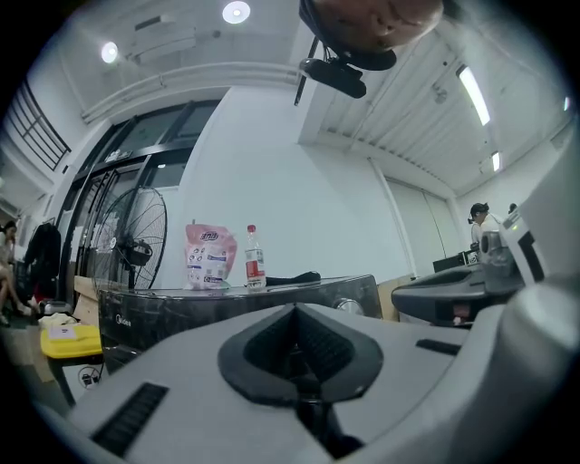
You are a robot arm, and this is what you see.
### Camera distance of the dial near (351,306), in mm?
Roughly 190 mm from the viewpoint.

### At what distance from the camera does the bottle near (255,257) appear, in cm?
Close to 43.8 cm.

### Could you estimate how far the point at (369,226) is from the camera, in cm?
It's 129.0 cm away.

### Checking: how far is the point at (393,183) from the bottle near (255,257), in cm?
That's roughly 267.4 cm.

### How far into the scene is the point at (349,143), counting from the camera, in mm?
Depth: 1625 mm.

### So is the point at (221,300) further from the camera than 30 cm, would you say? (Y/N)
N.

